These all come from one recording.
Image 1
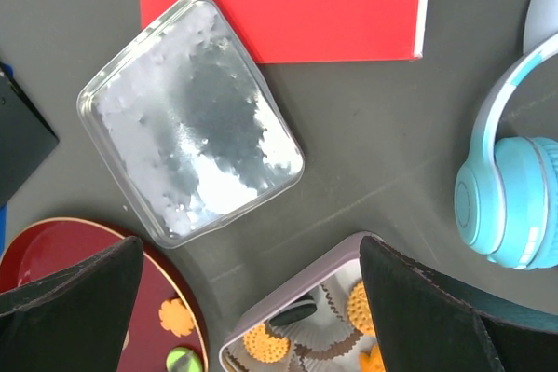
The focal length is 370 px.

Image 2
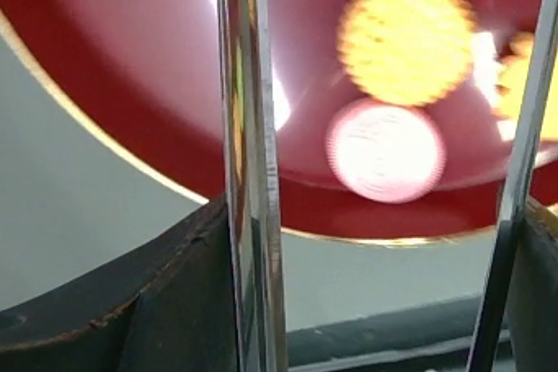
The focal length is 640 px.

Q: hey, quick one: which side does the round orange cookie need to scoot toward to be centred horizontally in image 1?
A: right
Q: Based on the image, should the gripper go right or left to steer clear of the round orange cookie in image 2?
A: left
